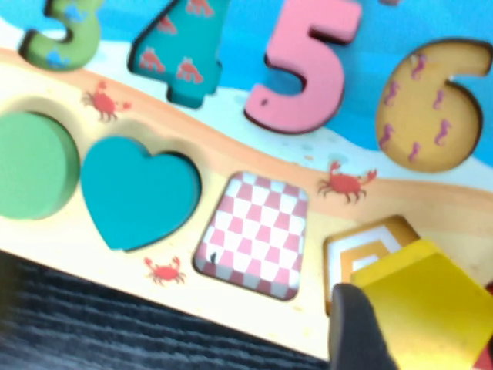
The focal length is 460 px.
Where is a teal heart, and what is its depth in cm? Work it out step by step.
Position in the image: (141, 196)
Opposite edges: (87, 207), (193, 164)
Apparent span = √((193 - 87)² + (207 - 164)²) = 114 px
Physical span ≈ 2.4 cm
Depth = focal length · physical span / apparent span = 460 · 2.4 / 114 = 9.7 cm
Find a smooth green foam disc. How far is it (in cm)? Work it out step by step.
Position in the image: (40, 162)
Opposite edges: (40, 115), (40, 218)
Apparent span = 218 - 115 = 103 px
Physical span ≈ 2.1 cm
Depth = focal length · physical span / apparent span = 460 · 2.1 / 103 = 9.4 cm
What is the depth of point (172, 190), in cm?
9.4
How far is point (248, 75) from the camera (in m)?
0.096
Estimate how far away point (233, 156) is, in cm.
9.8
